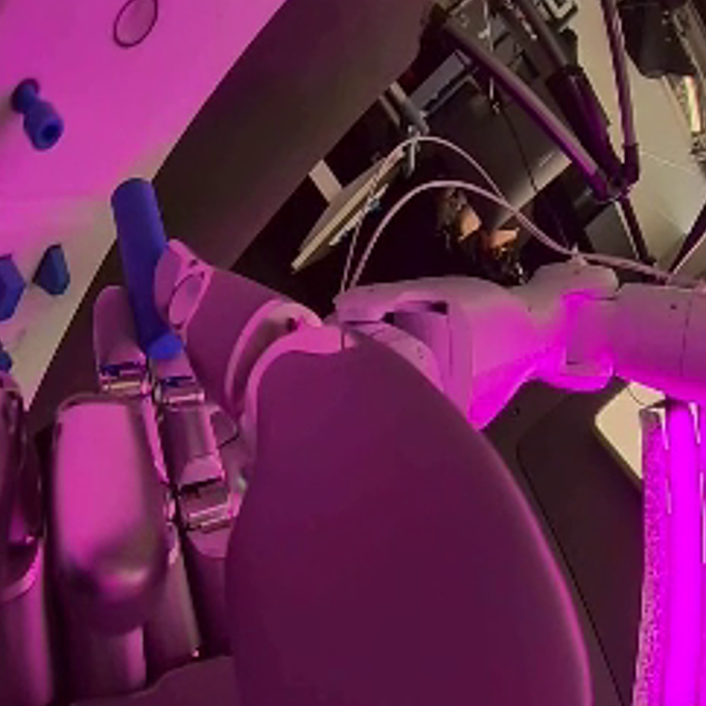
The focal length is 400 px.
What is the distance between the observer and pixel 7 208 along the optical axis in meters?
0.129

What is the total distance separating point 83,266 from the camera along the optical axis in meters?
0.234

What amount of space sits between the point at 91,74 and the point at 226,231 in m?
0.377

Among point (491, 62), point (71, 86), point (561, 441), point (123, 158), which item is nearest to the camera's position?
point (71, 86)

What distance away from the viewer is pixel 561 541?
5.830ft

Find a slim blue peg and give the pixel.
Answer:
(141, 249)

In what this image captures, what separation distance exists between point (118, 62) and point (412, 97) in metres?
1.306

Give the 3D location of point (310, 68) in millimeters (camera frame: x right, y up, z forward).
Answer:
(-30, 206, 325)

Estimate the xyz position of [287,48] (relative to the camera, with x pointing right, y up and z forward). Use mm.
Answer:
(-41, 186, 266)

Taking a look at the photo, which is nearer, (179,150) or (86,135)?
(86,135)

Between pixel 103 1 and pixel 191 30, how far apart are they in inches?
2.51

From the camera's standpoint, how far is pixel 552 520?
1.881 m

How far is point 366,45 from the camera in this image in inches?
15.12

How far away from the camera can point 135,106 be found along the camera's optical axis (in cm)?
16.9

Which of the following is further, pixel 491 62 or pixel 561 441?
pixel 561 441

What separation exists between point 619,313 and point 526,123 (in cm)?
124.8

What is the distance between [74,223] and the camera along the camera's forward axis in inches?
7.37

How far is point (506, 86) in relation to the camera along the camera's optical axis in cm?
55.7
